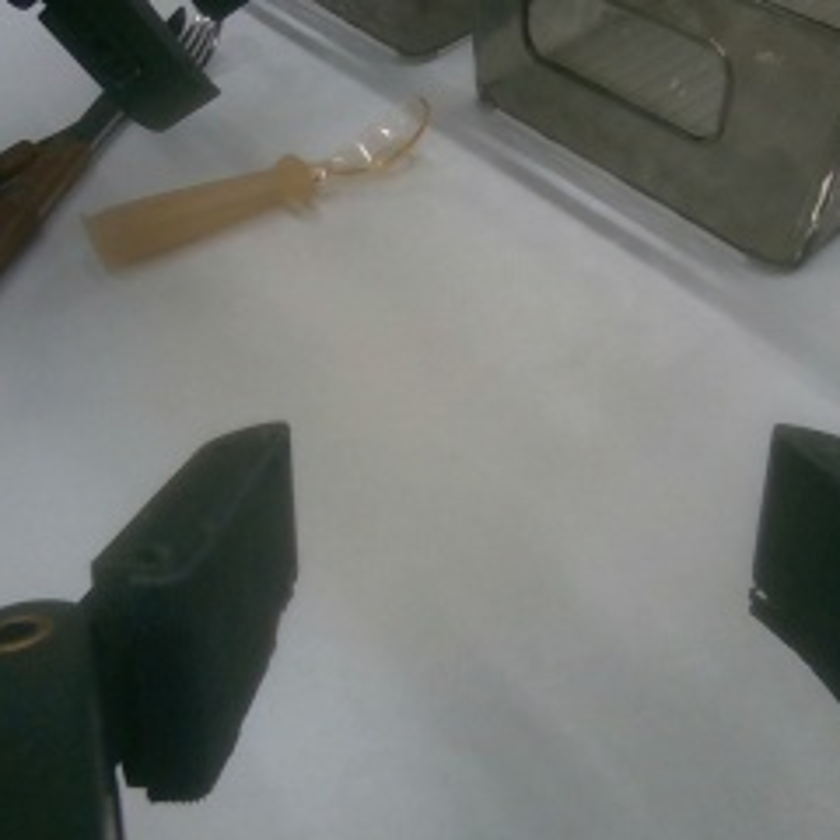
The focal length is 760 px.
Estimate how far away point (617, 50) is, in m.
0.23
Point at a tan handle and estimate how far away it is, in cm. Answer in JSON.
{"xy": [166, 218], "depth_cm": 25.7}
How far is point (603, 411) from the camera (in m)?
0.21
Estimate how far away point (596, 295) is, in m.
0.24
